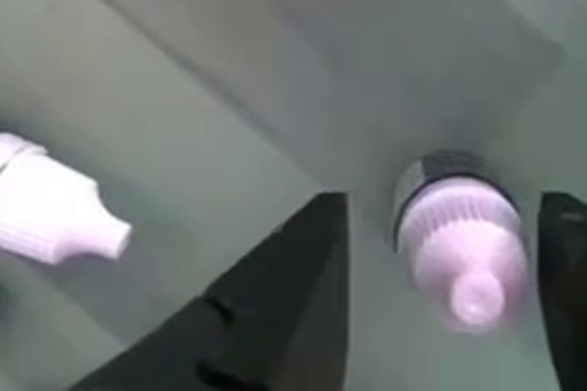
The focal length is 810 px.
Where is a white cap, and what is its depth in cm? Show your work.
Pixel: (464, 246)
Endpoints: (414, 278), (518, 231)
Size in pixels = √((518 − 414)² + (278 − 231)²) = 114 px
Actual size ≈ 1.4 cm
Depth = focal length × actual size ÷ size in pixels = 810 × 1.4 ÷ 114 = 9.9 cm
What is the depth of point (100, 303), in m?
0.141
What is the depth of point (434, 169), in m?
0.122
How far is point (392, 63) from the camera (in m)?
0.136
